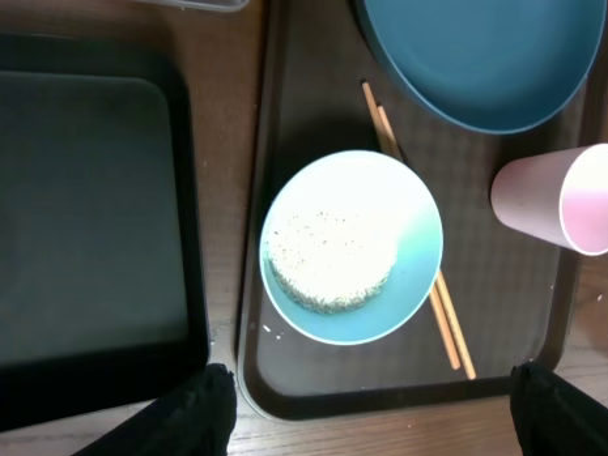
How distant is the black tray at [80, 337] from the gripper fingertips (centimeters)?
Answer: 22.6cm.
Could you estimate how far the brown serving tray at [309, 379] is from the fingertips of the gripper (centimeters)?
Answer: 23.0cm.
whats the distance gripper tips -> the rice
(Unit: centimeters)
Answer: 19.9cm.
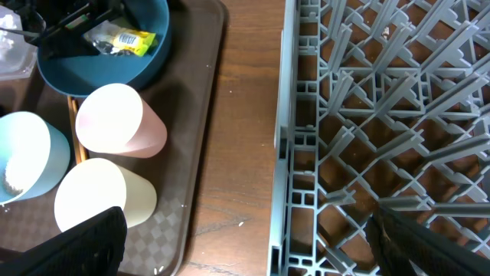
How distant is the brown serving tray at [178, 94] from the gripper fingertips (centimeters)?
Answer: 28.6cm.
Could you estimate how far the bowl at [75, 75] is from the fingertips of the gripper (centimeters)?
Answer: 39.7cm.
whats the distance gripper tips -> the grey rack at [383, 134]
(Unit: centimeters)
Answer: 25.7cm.
